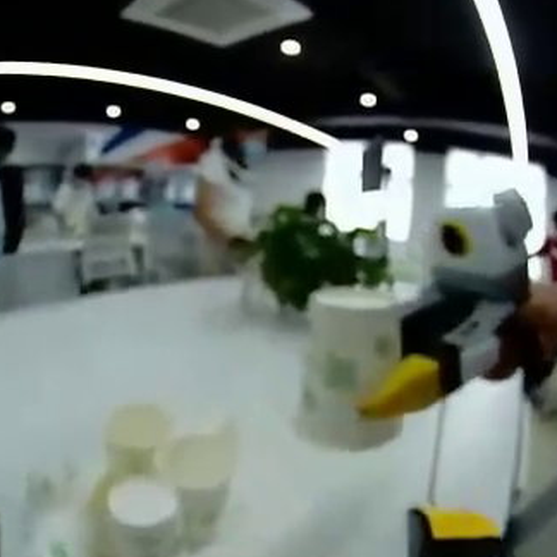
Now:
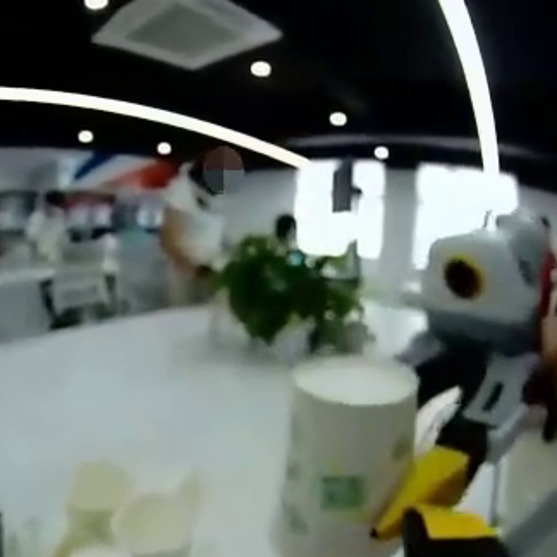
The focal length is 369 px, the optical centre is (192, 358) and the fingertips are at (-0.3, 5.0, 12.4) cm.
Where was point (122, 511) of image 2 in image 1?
[164, 449]
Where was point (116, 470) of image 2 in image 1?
[155, 412]
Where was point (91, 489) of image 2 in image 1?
[132, 428]
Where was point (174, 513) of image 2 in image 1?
[213, 456]
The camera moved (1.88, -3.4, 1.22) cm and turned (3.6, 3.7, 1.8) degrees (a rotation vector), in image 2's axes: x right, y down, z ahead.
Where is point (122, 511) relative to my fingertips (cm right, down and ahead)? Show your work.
In image 1: (164, 449)
Lens distortion: too large to triangulate
Depth by eye: about 30.1 cm
Right of the camera: about -6.2 cm
Down from the camera: about 13.5 cm
From the fingertips = (right, down, depth) - fingertips = (-6.2, 13.5, 30.1) - (-0.3, 5.0, 12.4) = (-5.9, 8.5, 17.7) cm
Would closing now pinch that exact spot? no
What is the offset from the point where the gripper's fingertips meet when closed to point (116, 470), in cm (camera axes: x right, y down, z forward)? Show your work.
In image 1: (155, 412)
Lens distortion: too large to triangulate
Depth by eye: about 36.1 cm
Right of the camera: about -7.9 cm
Down from the camera: about 11.5 cm
From the fingertips = (right, down, depth) - fingertips = (-7.9, 11.5, 36.1) - (-0.3, 5.0, 12.4) = (-7.6, 6.5, 23.7) cm
Would closing now pinch that exact spot? no
